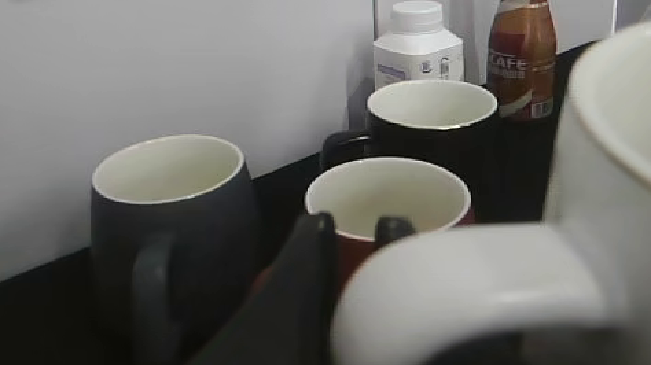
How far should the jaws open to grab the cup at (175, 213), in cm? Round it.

Around 8 cm

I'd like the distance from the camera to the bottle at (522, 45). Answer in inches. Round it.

Around 22 in

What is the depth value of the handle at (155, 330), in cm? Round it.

Around 30 cm

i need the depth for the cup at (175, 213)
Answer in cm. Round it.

Around 32 cm

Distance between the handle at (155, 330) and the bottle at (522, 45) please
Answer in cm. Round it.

Around 38 cm

